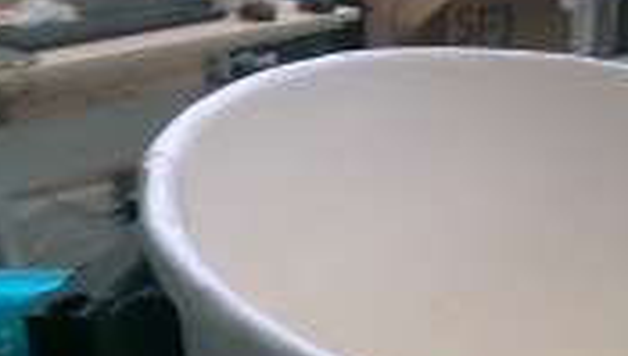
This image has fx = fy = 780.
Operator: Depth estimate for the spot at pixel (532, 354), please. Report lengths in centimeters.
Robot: About 10.7 cm.
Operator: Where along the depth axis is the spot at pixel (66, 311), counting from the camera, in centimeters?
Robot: About 7.6 cm.
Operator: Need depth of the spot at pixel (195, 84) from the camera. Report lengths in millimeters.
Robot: About 2113 mm.
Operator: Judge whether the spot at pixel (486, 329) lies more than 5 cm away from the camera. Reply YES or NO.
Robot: YES.
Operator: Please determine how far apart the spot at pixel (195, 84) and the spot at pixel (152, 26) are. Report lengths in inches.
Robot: About 20.1 in.
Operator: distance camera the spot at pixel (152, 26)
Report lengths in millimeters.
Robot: About 1606 mm.
